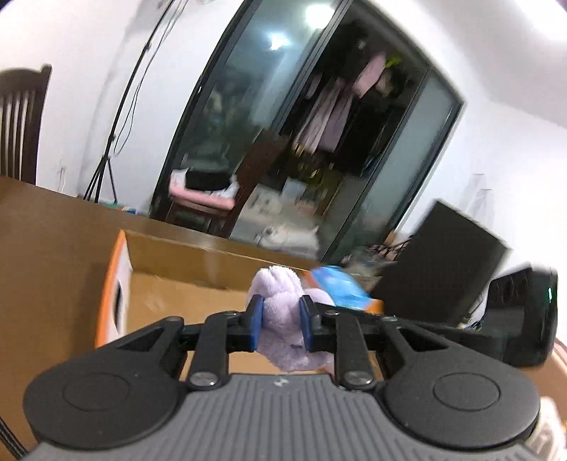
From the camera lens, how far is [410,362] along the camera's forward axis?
63mm

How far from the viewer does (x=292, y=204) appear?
3.64 m

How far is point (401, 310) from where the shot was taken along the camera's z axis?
591 millimetres

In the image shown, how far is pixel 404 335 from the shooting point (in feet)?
0.29

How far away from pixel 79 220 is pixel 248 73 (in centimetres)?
159.3

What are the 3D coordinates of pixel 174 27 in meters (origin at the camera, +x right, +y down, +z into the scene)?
(-0.637, -1.246, 1.096)

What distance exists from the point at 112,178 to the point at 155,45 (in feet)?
2.77

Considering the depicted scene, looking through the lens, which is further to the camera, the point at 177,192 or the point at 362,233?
the point at 362,233

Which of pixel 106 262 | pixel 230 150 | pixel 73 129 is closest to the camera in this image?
pixel 106 262

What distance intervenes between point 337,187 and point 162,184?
8.470 feet

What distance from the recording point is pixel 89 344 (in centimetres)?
22.0

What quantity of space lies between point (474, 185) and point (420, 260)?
2.36 m

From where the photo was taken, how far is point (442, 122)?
2.17 meters

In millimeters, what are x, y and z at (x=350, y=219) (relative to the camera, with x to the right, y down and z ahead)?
(638, -175, 2433)

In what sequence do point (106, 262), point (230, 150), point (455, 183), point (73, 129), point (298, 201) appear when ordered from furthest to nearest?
1. point (298, 201)
2. point (455, 183)
3. point (230, 150)
4. point (73, 129)
5. point (106, 262)

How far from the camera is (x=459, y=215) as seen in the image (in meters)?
0.52

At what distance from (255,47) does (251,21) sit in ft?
0.66

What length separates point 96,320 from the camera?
25.1 centimetres

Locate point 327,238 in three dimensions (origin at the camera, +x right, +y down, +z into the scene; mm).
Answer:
(483, 1, 2848)

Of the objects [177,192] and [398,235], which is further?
[398,235]

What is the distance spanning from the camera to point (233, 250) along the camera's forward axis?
560 millimetres

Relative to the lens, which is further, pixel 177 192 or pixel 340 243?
pixel 340 243

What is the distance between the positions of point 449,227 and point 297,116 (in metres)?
2.79
